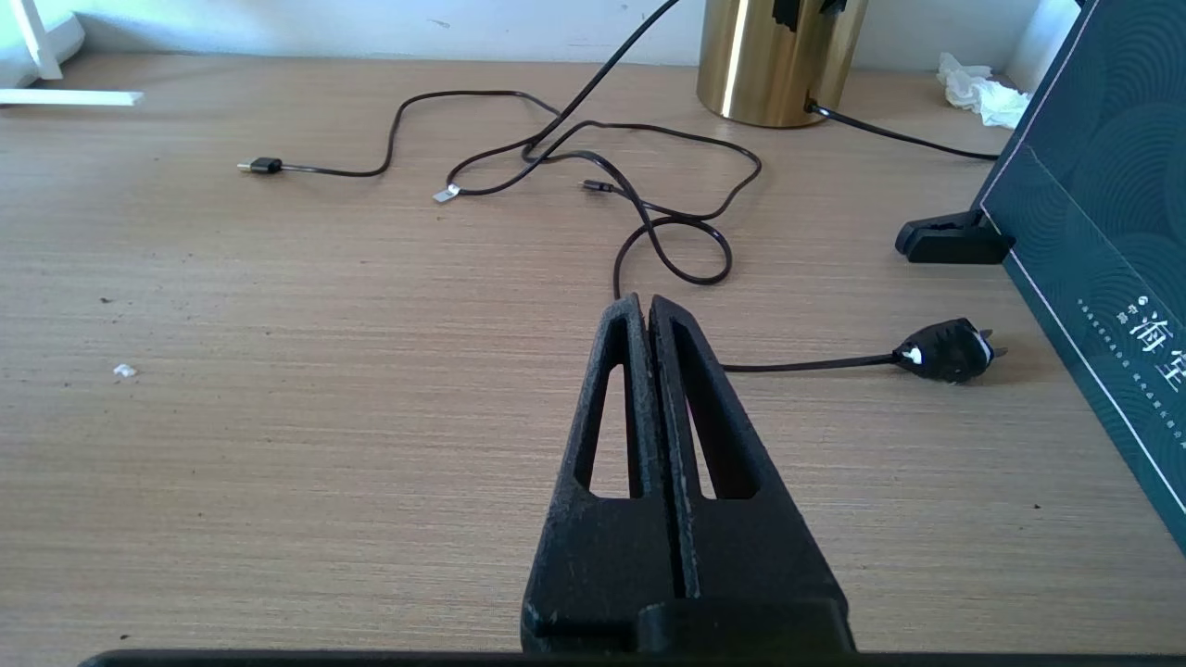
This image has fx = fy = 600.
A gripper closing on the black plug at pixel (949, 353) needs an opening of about 3.2 cm.
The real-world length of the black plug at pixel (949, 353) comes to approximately 4.5 cm.
